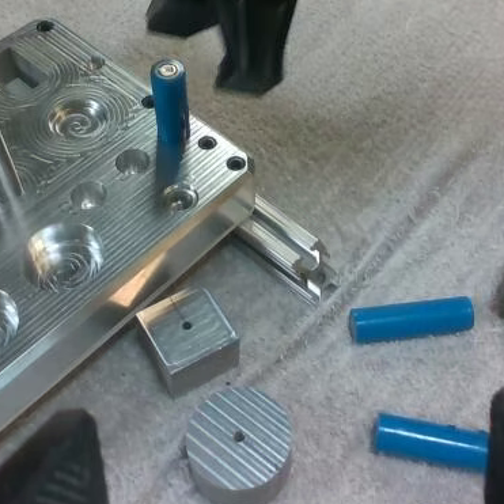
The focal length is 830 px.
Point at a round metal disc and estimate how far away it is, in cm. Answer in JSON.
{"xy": [237, 439], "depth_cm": 38.8}
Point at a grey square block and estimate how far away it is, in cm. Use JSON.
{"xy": [192, 341], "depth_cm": 41.3}
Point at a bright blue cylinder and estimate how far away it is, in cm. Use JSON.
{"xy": [167, 72], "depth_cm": 42.3}
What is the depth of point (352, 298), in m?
0.46
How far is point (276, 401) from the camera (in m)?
0.39
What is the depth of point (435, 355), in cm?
44.2
